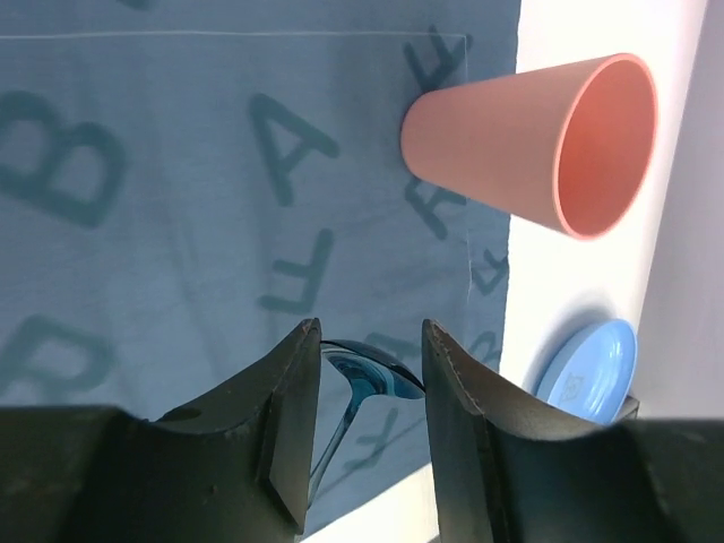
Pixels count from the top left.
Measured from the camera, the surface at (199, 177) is 0.225 meters away.
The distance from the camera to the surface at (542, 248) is 0.421 meters.
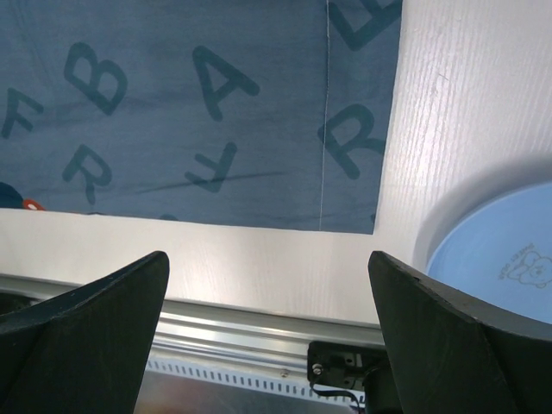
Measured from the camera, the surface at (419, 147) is 0.273 meters away.
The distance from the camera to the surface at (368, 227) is 0.315 meters.
